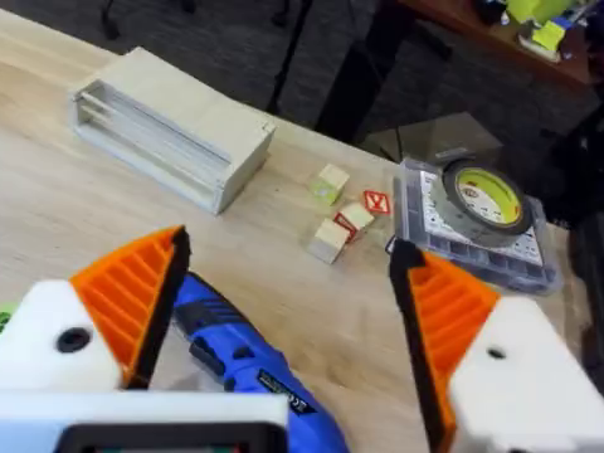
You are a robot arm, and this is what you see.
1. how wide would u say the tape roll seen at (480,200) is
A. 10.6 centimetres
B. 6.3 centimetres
A.
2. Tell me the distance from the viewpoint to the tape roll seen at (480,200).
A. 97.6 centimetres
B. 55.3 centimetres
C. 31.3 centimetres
B.
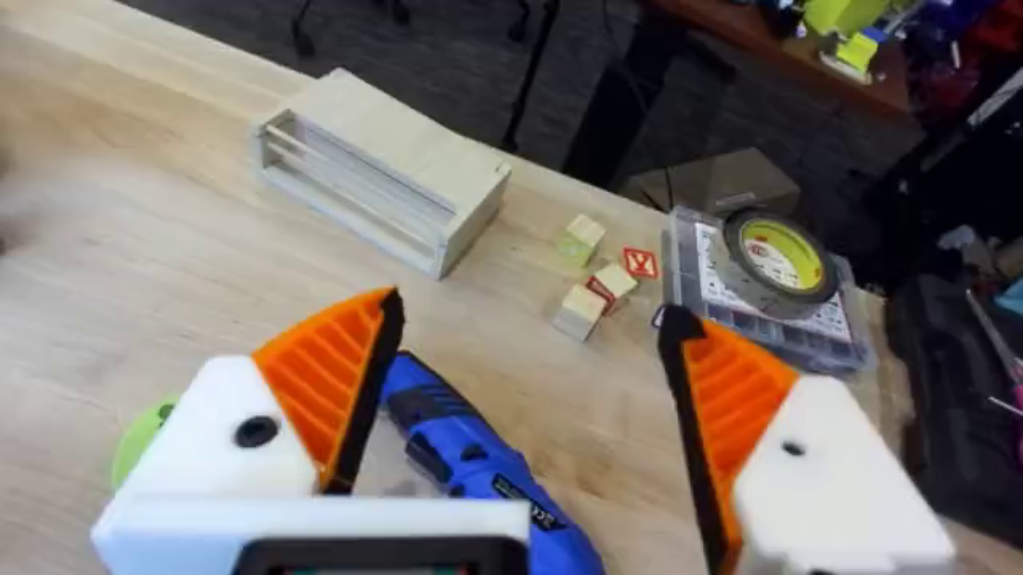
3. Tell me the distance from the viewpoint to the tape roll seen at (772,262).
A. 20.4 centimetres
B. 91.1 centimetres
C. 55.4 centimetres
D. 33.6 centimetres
C.
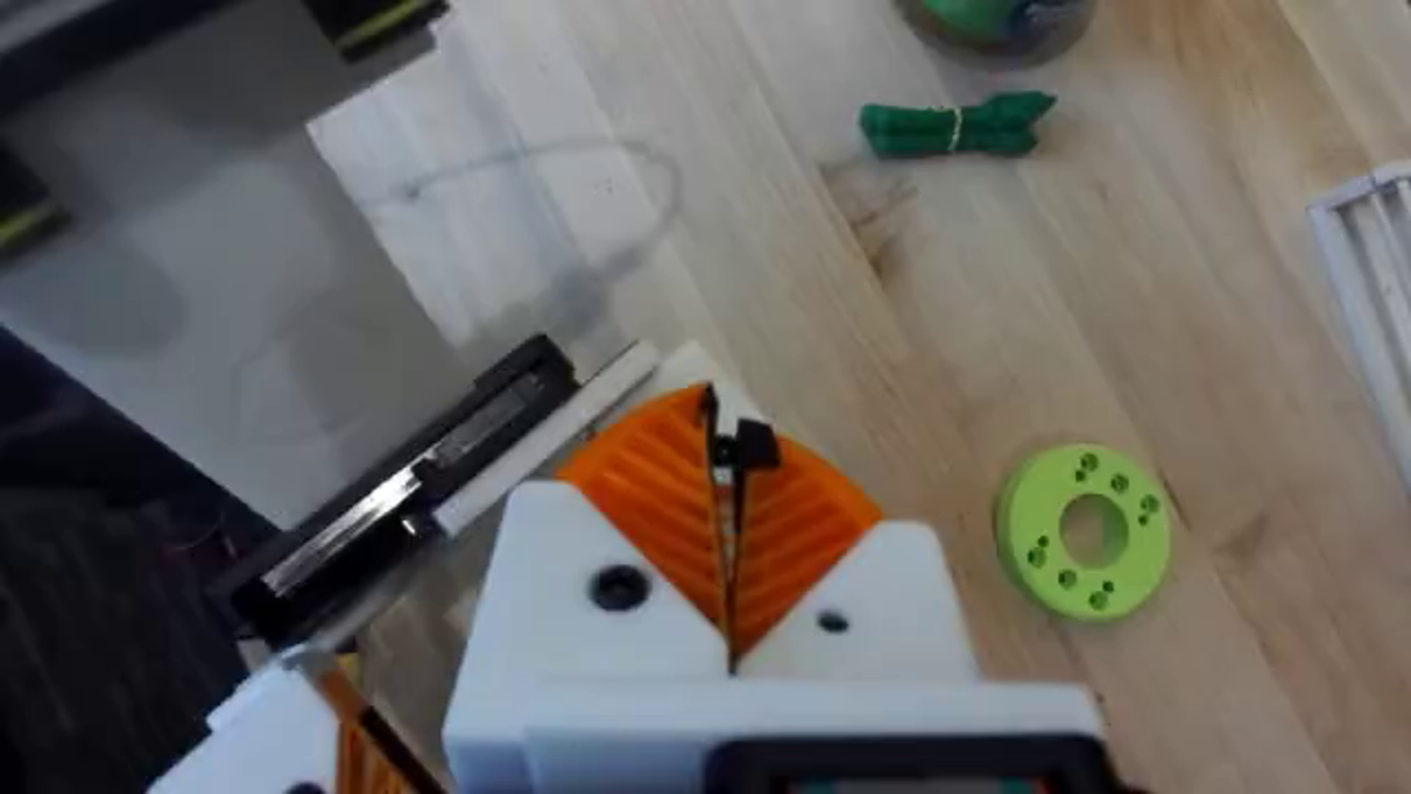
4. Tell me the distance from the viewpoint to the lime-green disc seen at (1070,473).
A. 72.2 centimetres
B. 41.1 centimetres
B.
